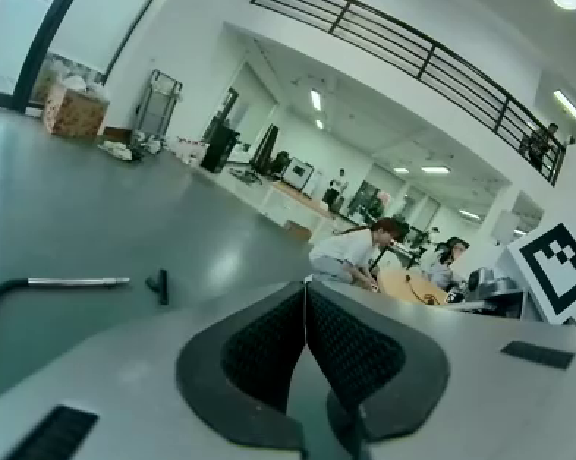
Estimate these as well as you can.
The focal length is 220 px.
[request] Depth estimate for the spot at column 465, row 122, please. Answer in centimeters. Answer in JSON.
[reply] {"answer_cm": 223.1}
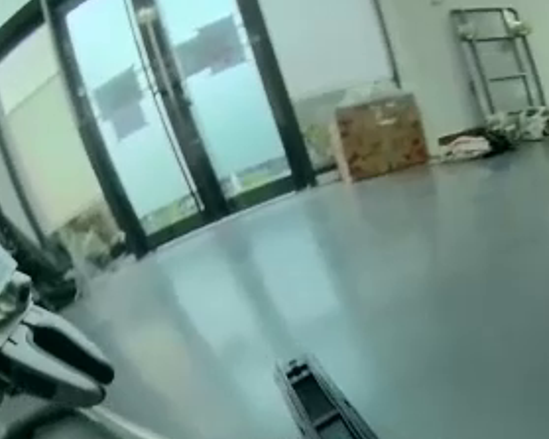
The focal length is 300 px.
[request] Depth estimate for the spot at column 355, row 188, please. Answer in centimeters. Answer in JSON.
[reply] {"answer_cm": 174.8}
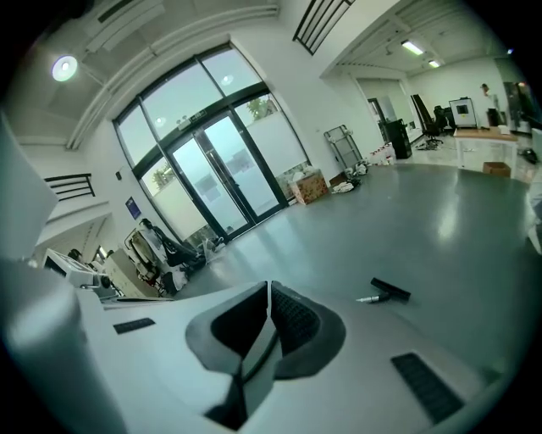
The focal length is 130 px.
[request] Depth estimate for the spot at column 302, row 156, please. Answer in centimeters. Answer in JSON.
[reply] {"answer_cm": 259.6}
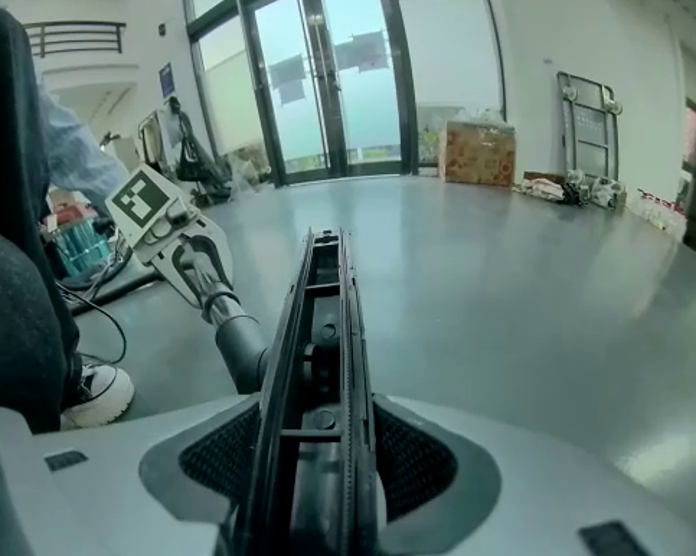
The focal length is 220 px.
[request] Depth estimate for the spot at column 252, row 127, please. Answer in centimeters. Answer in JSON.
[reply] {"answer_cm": 223.8}
